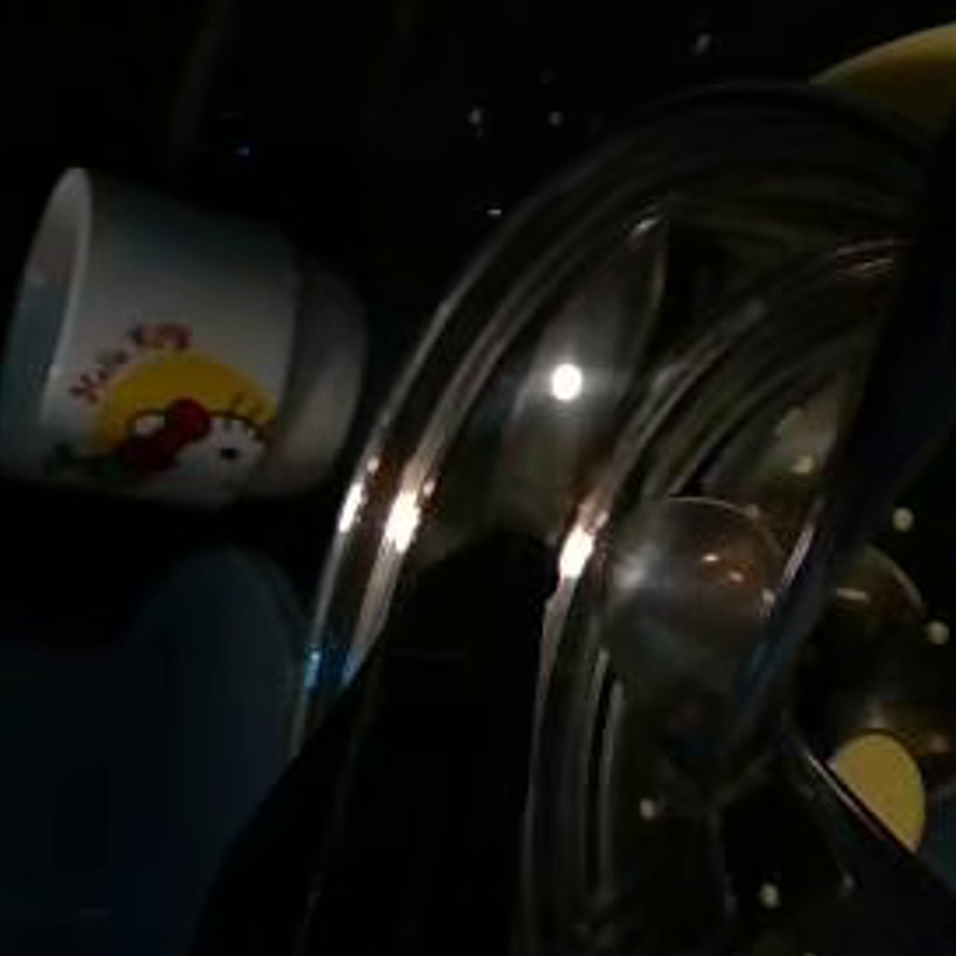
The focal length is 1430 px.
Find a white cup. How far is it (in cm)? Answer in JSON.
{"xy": [183, 365], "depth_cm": 35.7}
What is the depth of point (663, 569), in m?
0.194
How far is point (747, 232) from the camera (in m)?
0.195
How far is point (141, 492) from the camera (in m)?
0.378
